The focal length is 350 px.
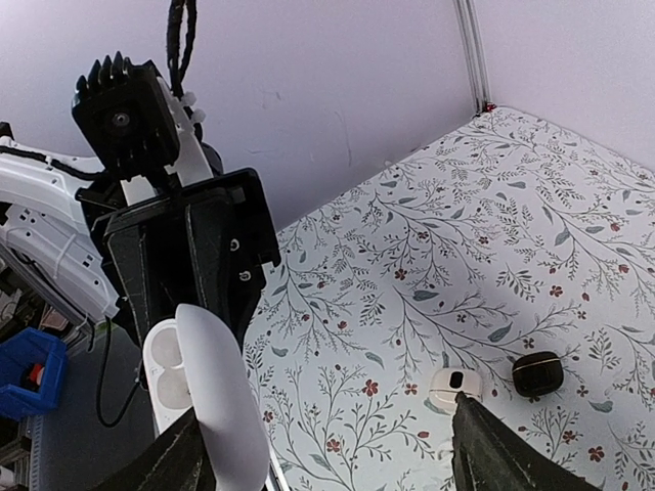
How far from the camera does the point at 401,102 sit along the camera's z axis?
2.206 ft

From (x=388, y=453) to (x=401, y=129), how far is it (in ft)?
2.016

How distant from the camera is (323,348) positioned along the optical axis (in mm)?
425

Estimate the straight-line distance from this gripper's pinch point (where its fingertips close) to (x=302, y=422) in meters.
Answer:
0.309

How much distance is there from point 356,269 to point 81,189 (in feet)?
1.204

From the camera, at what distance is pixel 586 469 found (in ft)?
0.701

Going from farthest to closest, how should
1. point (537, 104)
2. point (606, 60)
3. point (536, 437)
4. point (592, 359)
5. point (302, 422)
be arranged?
point (537, 104) → point (606, 60) → point (302, 422) → point (592, 359) → point (536, 437)

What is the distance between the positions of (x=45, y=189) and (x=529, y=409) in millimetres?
518

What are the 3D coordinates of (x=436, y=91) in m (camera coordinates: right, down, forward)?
(0.235, -0.331, 0.688)

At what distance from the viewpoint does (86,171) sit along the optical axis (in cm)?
26.9

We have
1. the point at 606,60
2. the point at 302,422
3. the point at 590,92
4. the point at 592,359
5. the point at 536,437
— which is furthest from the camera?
the point at 590,92

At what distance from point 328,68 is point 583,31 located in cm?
45.9

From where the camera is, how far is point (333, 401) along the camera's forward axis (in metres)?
0.368

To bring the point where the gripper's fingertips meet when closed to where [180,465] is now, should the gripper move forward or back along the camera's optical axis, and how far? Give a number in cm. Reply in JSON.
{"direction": "back", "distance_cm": 2.2}

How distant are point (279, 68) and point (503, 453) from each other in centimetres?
60.6

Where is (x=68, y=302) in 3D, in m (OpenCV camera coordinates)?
(-0.539, 0.121, 0.576)

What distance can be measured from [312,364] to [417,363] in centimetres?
12.8

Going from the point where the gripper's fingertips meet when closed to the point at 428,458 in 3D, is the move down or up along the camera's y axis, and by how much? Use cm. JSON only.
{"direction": "down", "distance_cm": 15.8}

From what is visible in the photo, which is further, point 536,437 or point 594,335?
point 594,335

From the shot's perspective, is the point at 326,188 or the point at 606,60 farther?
the point at 326,188

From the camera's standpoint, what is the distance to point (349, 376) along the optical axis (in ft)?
1.260

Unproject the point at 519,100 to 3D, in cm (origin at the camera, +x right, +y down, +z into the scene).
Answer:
(40.9, -30.7, 63.0)

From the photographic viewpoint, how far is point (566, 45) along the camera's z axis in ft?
1.443

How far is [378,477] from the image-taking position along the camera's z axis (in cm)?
29.0

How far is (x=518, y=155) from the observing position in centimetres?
54.6

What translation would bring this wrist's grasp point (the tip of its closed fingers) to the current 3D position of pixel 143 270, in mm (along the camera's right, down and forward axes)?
(-82, -41, 43)

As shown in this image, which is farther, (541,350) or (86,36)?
(86,36)
